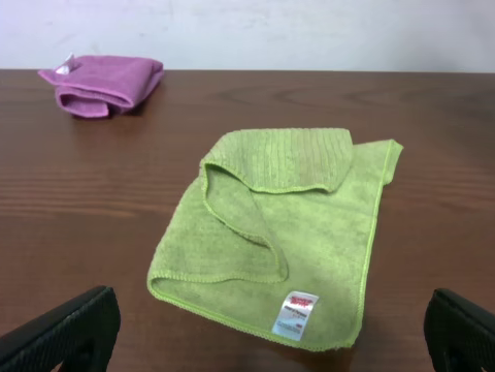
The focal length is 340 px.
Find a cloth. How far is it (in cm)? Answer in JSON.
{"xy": [270, 234], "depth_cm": 29.9}
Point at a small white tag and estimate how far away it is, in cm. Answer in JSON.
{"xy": [300, 301], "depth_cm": 25.3}
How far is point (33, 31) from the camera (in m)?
0.565
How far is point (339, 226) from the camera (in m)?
0.314
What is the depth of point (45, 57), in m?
0.590
